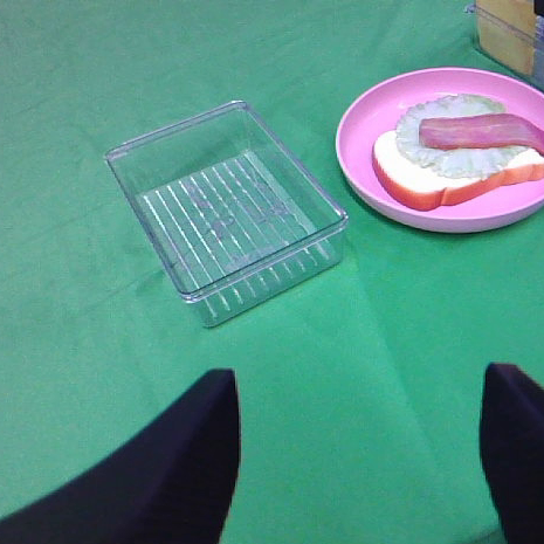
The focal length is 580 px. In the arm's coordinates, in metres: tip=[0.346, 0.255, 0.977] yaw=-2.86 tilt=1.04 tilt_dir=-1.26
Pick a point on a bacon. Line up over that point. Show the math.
Bacon: pixel (493, 129)
Going straight down, the gripper lands: below the picture
Offset right in the picture ≈ 0.115 m
Offset up in the picture ≈ 0.359 m
Picture right, in the arm's axes = (cos(yaw), sin(yaw)) = (cos(-2.86), sin(-2.86)) = (-0.961, -0.278)
Picture up, in the arm's axes = (-sin(yaw), cos(yaw)) = (0.278, -0.961)
Move = offset right × picture right + offset up × picture up = 0.115 × (-0.961, -0.278) + 0.359 × (0.278, -0.961) = (-0.011, -0.377) m
Target = tip + move = (0.346, 0.255) + (-0.011, -0.377) = (0.335, -0.122) m
Length of the move = √((-0.011)² + (-0.377)²) = 0.377 m
Lined up to begin with (within 0.02 m)? 0.377 ≥ 0.02, so no
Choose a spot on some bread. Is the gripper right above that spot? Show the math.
Bread: pixel (414, 186)
Going straight down, the gripper lands: below the picture
Offset right in the picture ≈ 0.042 m
Offset up in the picture ≈ 0.298 m
Picture right, in the arm's axes = (cos(yaw), sin(yaw)) = (cos(-2.86), sin(-2.86)) = (-0.961, -0.278)
Picture up, in the arm's axes = (-sin(yaw), cos(yaw)) = (0.278, -0.961)
Move = offset right × picture right + offset up × picture up = 0.042 × (-0.961, -0.278) + 0.298 × (0.278, -0.961) = (0.042, -0.298) m
Target = tip + move = (0.346, 0.255) + (0.042, -0.298) = (0.388, -0.043) m
Length of the move = √(0.042² + (-0.298)²) = 0.301 m
Lined up (within 0.02 m)? 0.301 ≥ 0.02, so no
